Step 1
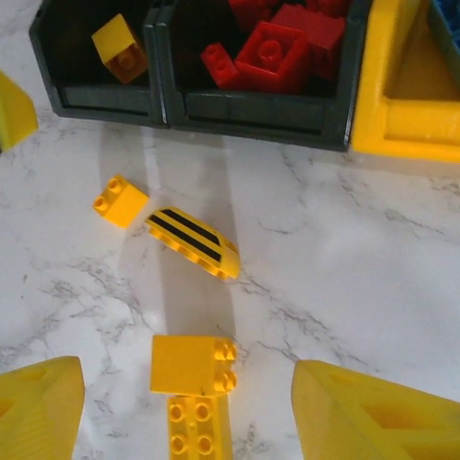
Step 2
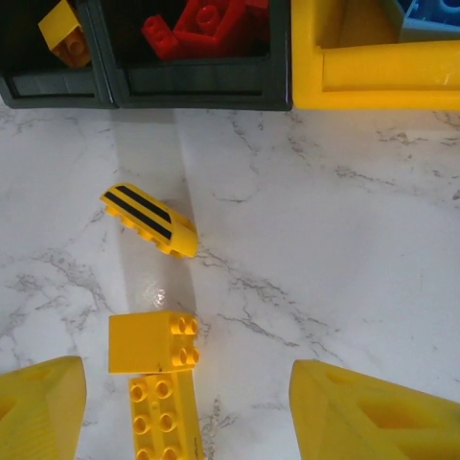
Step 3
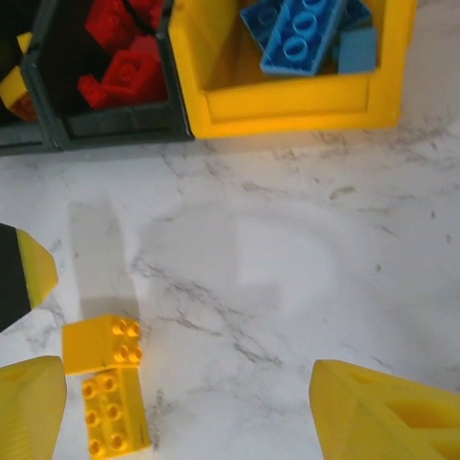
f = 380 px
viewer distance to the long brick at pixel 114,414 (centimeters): 22.2
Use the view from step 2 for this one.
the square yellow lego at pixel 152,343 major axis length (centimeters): 4.8
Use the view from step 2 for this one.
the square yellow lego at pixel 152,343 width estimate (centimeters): 3.1
